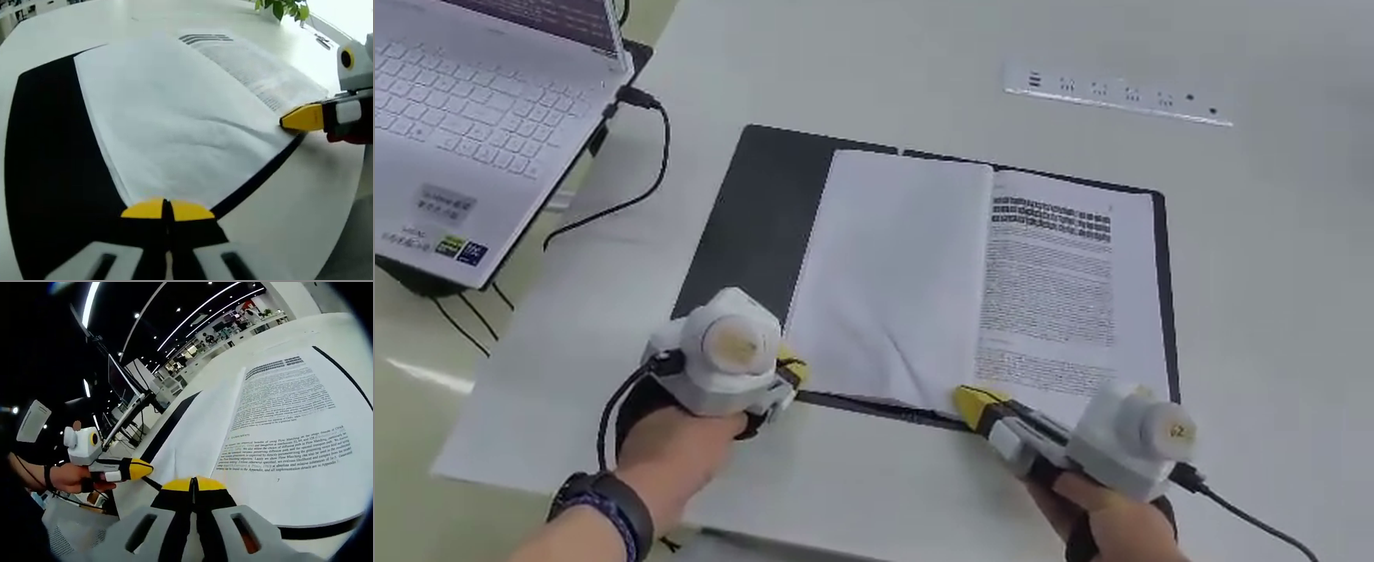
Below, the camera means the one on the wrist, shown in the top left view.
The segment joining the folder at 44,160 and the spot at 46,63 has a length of 21.1 centimeters.
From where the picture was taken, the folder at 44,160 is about 12.5 centimeters away.
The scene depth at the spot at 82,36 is 29.1 centimeters.
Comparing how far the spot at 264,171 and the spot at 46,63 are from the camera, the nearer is the spot at 264,171.
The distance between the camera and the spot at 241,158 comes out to 15.7 centimeters.
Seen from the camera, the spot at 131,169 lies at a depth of 13.7 centimeters.
